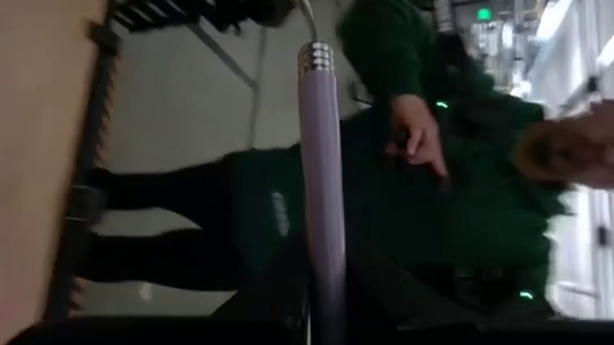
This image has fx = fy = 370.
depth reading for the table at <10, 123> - 41.2 centimetres
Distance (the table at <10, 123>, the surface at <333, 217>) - 48.8 centimetres
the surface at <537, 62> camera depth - 385.0 centimetres
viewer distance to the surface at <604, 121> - 57.8 centimetres
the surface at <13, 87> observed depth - 41.6 centimetres
